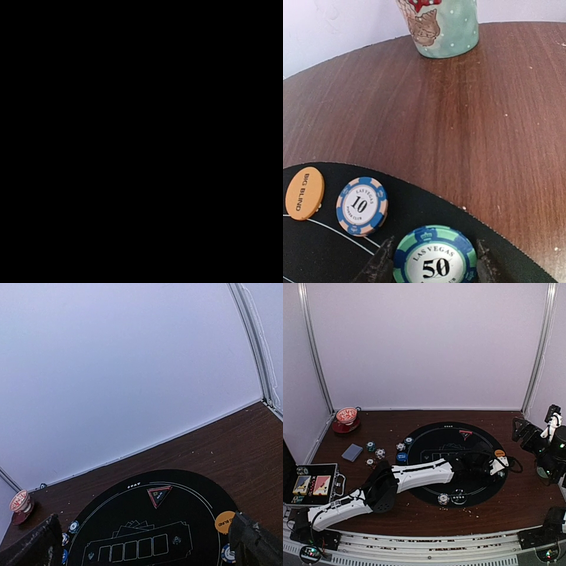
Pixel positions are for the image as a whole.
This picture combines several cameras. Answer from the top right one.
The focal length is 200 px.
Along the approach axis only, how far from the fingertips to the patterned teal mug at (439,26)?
About 13.4 centimeters
